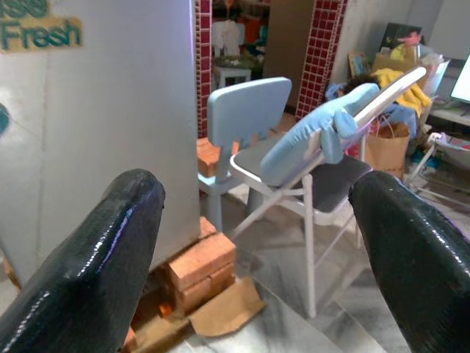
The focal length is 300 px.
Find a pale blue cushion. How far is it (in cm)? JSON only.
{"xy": [281, 162], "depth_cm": 74.2}
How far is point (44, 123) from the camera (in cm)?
49.1
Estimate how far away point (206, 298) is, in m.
0.931
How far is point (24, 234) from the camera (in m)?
0.541
